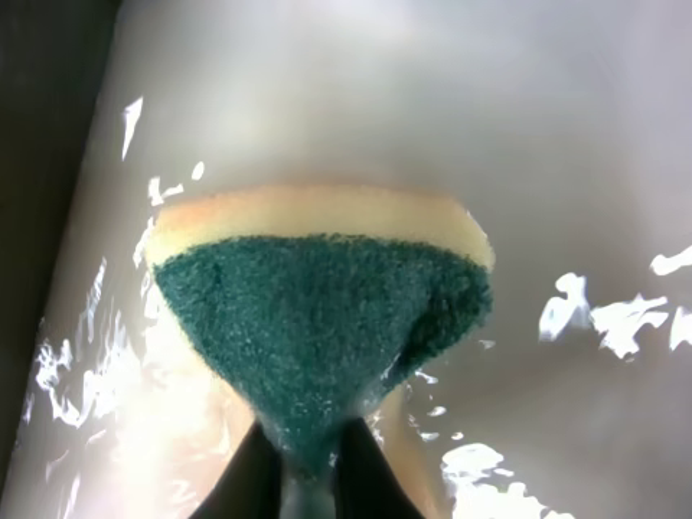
How far into the scene is the point at (619,473), counting from the camera?
[a] 12.3 cm
[b] 20.1 cm
[a]

Let me know the depth of the point at (688,173).
[a] 6.9 cm
[b] 10.3 cm
[b]

What's the depth to the point at (601,77)?
[a] 4.5 cm
[b] 2.2 cm
[c] 9.5 cm
[d] 19.9 cm
[c]

Along the viewing direction, how far away is the point at (597,160)?
[a] 19.4 cm
[b] 10.0 cm
[b]

what depth is the point at (534,215) at
[a] 1.2 cm
[b] 5.0 cm
[c] 10.1 cm
[d] 2.4 cm
[c]

Which object, the point at (441,443) or the point at (345,418), has more distance to the camera?
[a] the point at (345,418)
[b] the point at (441,443)
[b]

distance the point at (688,173) and the point at (597,160)
[a] 1.0 cm
[b] 2.1 cm
[b]

